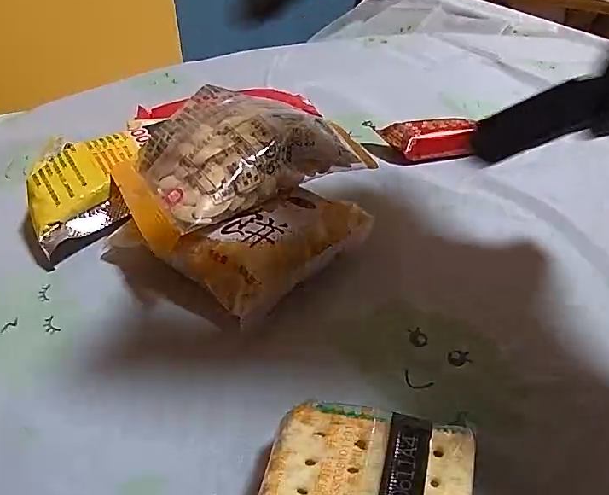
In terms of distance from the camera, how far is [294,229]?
0.184m

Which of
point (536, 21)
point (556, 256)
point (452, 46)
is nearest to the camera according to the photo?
point (556, 256)

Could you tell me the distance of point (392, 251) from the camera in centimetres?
21.1

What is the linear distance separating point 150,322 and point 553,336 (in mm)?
145

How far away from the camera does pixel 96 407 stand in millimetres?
151

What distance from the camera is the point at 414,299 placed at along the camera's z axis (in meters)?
0.187

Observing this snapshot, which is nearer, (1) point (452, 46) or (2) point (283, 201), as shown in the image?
(2) point (283, 201)

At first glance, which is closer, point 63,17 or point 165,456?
point 165,456

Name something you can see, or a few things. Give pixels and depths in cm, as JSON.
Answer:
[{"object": "yellow packet", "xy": [74, 188], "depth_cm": 22.1}, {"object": "red bar", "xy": [428, 138], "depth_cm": 27.8}]

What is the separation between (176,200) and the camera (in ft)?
0.611

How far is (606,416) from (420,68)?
355mm

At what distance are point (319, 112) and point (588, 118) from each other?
0.203m

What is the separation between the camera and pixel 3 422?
14.8 cm

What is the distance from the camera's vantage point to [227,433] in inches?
5.60

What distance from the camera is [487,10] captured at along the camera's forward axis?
0.757 m

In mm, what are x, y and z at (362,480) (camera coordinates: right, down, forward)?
(12, 50, 105)

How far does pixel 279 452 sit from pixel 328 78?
0.340m

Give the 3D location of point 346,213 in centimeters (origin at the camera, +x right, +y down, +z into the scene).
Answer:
(1.5, -1.3, 19.3)
